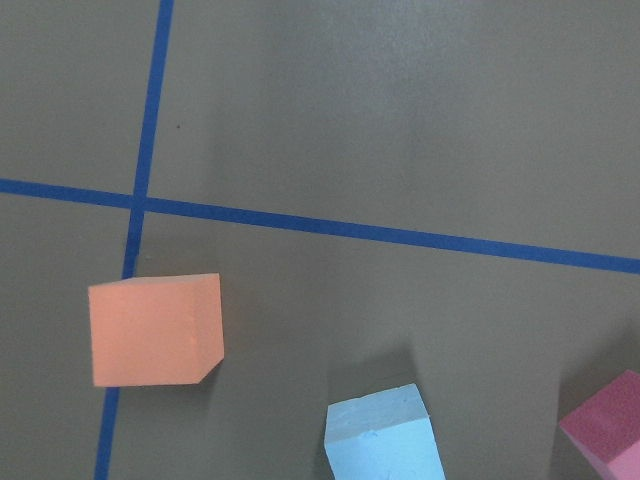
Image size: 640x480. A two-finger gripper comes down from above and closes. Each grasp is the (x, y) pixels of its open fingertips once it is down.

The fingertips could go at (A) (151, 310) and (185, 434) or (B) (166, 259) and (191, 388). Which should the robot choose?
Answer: B

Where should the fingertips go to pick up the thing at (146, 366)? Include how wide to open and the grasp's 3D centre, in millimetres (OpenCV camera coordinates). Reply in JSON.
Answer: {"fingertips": [[145, 387], [168, 261]], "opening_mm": 82, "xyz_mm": [-104, 55, 294]}

